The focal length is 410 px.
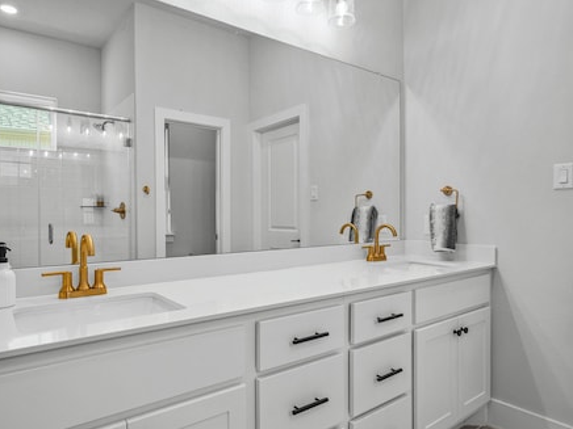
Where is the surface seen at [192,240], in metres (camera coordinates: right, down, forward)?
(-0.39, 0.11, 1.65)

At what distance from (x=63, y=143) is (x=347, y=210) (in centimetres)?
146

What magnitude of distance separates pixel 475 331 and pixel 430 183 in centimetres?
86

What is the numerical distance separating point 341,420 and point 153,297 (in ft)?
2.51

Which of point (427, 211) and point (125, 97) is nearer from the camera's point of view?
point (125, 97)

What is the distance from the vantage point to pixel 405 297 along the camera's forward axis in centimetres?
164

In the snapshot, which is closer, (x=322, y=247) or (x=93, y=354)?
(x=93, y=354)

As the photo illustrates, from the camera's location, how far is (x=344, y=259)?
2.24m

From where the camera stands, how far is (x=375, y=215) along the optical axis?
2.40m

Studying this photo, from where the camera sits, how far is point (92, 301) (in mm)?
1261

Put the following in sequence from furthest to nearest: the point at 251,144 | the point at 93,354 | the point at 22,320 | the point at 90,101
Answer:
the point at 251,144, the point at 90,101, the point at 22,320, the point at 93,354

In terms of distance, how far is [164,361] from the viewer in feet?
3.23

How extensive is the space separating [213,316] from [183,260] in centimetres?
59

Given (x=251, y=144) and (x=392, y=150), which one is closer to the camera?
(x=251, y=144)

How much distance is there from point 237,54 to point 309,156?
605mm

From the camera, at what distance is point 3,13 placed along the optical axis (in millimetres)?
1232

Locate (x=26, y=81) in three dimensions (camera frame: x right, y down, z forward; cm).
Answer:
(-84, -43, 126)

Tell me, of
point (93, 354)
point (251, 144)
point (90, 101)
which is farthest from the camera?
point (251, 144)

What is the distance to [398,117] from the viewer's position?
2562mm

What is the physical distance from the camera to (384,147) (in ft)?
8.17

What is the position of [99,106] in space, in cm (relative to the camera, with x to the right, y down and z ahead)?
(-67, -38, 140)

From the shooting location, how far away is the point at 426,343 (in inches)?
68.2

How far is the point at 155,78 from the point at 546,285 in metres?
1.99
